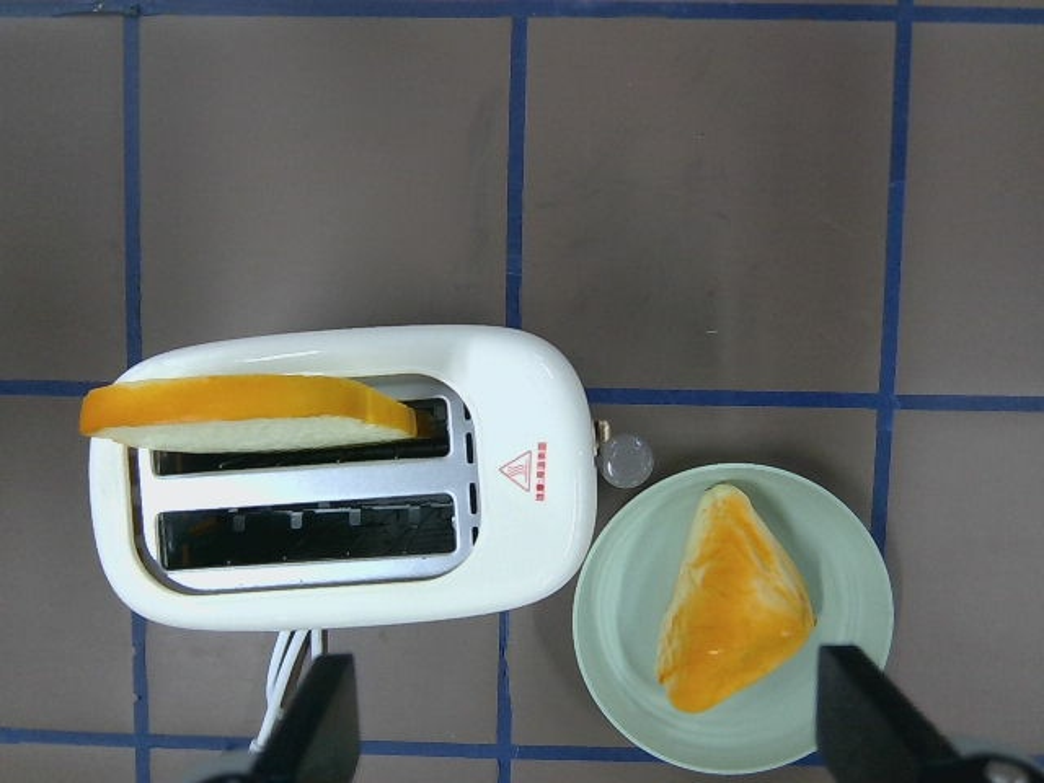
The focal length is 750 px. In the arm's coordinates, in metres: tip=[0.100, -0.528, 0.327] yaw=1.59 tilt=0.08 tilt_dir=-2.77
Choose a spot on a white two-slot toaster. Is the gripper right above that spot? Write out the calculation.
White two-slot toaster: pixel (465, 521)
Going straight down, the gripper lands at: (565, 520)
Error right in the image ≈ -0.044 m
Error up in the image ≈ 0.000 m
Image right, in the arm's axes = (cos(yaw), sin(yaw)) = (cos(1.59), sin(1.59)) = (-0.019, 1.000)
Image up, in the arm's axes = (-sin(yaw), cos(yaw)) = (-1.000, -0.019)
Move = error right · image right + error up · image up = -0.044 · (-0.019, 1.000) + 0.000 · (-1.000, -0.019) = (0.001, -0.044) m
New position = tip + move = (0.100, -0.528) + (0.001, -0.044) = (0.101, -0.572) m
Distance to move = √(0.001² + (-0.044)²) = 0.044 m
Lined up (within 0.02 m)? 0.044 ≥ 0.02, so no
